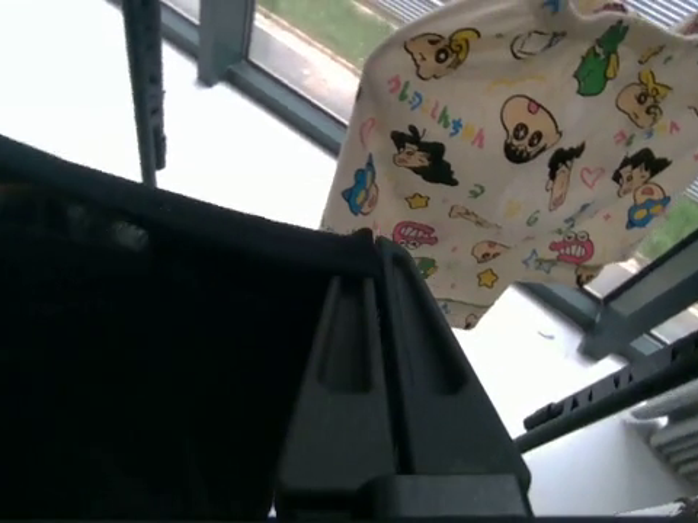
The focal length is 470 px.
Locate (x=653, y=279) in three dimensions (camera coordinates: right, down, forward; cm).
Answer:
(75.9, 4.6, 119.6)

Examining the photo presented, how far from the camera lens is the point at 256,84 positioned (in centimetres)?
153.7

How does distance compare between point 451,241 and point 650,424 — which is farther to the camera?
point 650,424

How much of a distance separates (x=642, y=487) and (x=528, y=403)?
1.067ft

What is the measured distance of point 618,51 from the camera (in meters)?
0.361

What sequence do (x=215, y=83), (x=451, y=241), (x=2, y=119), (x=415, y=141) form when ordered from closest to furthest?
(x=415, y=141) < (x=451, y=241) < (x=2, y=119) < (x=215, y=83)

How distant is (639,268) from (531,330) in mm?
322

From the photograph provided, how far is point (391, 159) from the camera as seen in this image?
39.6 centimetres

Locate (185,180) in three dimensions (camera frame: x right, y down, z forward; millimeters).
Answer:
(-465, -228, 1314)

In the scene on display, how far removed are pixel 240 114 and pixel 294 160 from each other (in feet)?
0.837

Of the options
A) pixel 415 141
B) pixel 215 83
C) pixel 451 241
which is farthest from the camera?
pixel 215 83

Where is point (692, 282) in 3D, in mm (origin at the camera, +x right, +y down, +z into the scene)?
(772, 47, 1077)

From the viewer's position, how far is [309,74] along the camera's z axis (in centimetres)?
145.0

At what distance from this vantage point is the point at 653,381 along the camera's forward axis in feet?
1.598

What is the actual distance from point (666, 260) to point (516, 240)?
921 mm

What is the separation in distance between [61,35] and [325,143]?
95.2 cm

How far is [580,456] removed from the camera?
116.5cm

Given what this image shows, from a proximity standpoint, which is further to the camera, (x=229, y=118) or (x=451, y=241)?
(x=229, y=118)

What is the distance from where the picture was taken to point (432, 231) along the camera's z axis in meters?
0.467

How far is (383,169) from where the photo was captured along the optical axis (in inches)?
16.01

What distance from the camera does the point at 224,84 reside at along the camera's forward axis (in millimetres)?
1580

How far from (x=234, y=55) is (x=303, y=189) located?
1.766ft
